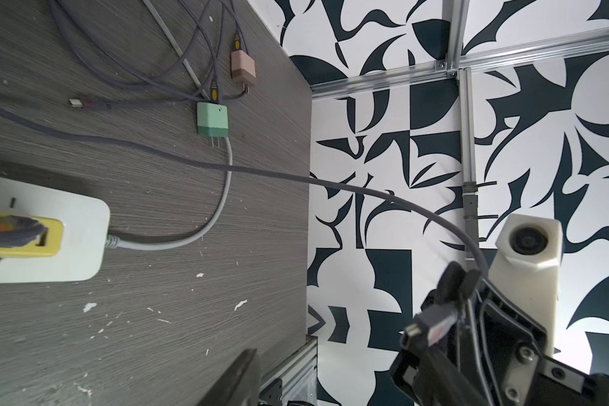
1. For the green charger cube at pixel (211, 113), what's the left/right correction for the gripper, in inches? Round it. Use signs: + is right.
-7
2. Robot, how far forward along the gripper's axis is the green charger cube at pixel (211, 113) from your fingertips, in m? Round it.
0.35
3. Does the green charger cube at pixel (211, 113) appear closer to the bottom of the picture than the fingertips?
no
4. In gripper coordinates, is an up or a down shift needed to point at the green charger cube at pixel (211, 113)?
up
